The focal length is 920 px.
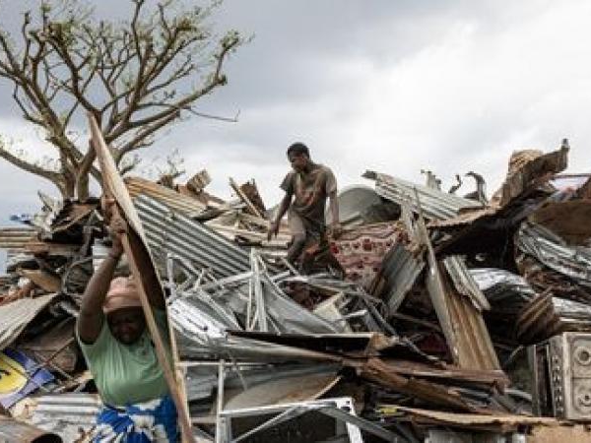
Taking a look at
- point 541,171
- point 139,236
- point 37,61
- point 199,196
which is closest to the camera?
point 139,236

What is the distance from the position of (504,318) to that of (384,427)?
2.35 metres

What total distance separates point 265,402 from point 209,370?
24.4 inches

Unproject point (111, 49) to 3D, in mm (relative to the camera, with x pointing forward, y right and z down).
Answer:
(20240, -4022, -3763)

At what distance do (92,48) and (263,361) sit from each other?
51.6ft

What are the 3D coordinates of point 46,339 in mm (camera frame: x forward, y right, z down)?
(8528, -2293, 1085)

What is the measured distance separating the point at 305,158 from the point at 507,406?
329 cm

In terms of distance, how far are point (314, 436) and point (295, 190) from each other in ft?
11.9

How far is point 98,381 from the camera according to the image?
330 cm

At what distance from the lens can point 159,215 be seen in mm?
8202

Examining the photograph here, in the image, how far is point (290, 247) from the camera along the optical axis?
8227mm

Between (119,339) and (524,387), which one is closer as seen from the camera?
(119,339)

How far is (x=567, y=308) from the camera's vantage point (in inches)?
280

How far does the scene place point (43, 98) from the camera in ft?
65.2

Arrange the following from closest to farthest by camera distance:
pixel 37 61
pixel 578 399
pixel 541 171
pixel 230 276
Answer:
pixel 578 399 < pixel 541 171 < pixel 230 276 < pixel 37 61

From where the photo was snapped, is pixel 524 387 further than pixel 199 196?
No

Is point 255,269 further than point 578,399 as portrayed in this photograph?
Yes

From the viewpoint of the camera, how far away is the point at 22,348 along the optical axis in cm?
846

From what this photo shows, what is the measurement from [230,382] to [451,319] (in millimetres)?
1747

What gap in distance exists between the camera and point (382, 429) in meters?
5.01

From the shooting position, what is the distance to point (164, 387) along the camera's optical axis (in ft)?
10.7

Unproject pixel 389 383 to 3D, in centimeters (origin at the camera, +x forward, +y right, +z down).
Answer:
(513, 52, 90)

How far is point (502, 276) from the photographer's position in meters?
7.03
